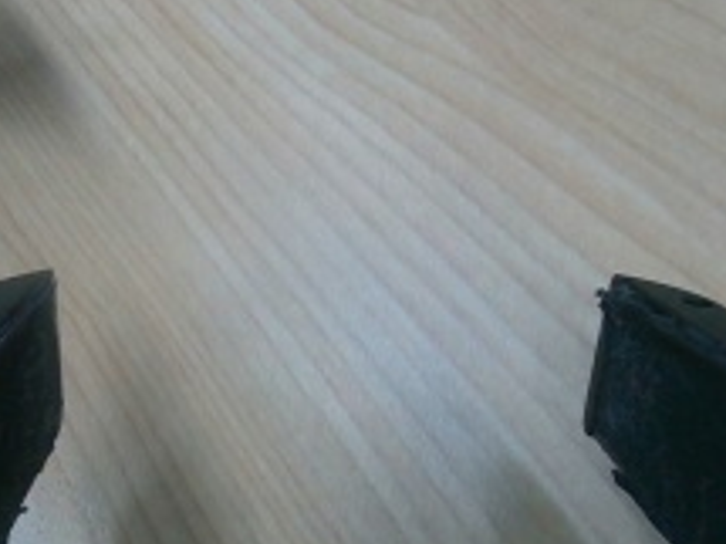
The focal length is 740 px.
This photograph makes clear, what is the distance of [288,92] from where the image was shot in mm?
166

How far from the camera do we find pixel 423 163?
15.6 cm

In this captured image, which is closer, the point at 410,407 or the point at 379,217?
the point at 410,407

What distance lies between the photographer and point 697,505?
0.082 metres

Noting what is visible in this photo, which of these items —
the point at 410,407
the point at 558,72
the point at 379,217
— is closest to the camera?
the point at 410,407

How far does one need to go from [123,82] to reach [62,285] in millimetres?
57

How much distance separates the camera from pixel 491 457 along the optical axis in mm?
120

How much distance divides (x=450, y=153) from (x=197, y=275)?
0.194ft

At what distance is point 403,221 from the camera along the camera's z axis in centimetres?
14.7

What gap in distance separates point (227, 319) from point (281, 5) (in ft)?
0.300

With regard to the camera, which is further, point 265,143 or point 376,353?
point 265,143

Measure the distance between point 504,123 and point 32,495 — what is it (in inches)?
4.69

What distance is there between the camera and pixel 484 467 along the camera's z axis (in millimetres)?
119

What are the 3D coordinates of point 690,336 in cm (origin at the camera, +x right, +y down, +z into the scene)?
(3.4, 0.7, 8.4)

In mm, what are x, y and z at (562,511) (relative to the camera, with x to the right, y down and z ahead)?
(30, 37, 116)

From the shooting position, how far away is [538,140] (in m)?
0.161

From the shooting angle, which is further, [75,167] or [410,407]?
[75,167]

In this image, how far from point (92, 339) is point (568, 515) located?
84mm

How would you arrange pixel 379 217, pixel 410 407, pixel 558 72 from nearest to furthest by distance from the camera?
pixel 410 407
pixel 379 217
pixel 558 72

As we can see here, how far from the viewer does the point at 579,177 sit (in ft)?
0.512

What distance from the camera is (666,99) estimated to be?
17.0 centimetres

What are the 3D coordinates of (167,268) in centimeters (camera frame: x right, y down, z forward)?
(-3.7, -0.1, 13.6)
